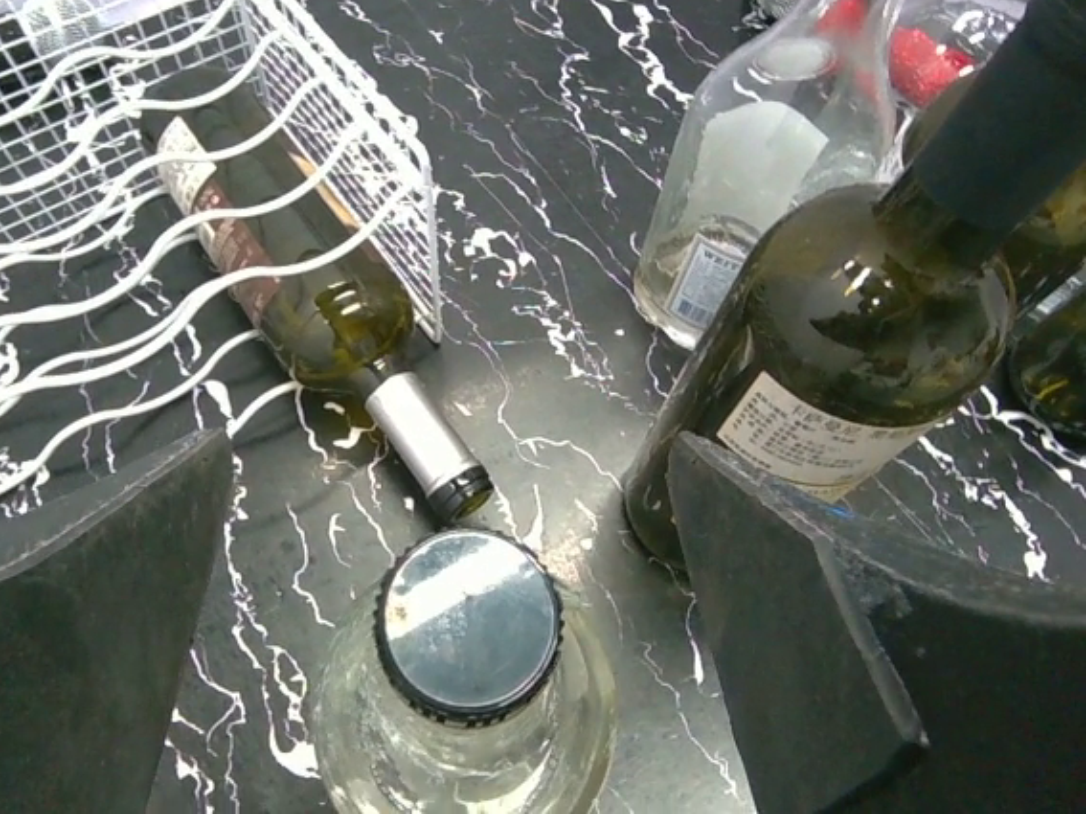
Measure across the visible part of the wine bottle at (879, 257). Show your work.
Physical size ~ 6.6 cm
Endpoints: (821, 195), (988, 373)
Size in pixels = sqrt((988 - 821)**2 + (373 - 195)**2) = 244 px
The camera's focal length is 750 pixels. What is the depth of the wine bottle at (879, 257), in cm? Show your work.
Depth = focal length * physical size / size in pixels = 750 * 6.6 / 244 = 20.3 cm
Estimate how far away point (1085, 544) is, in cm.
37.1
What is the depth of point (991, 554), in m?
0.37
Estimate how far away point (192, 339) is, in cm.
42.7
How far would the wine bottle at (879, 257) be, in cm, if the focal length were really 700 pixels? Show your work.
Depth = focal length * physical size / size in pixels = 700 * 6.6 / 244 = 18.9 cm
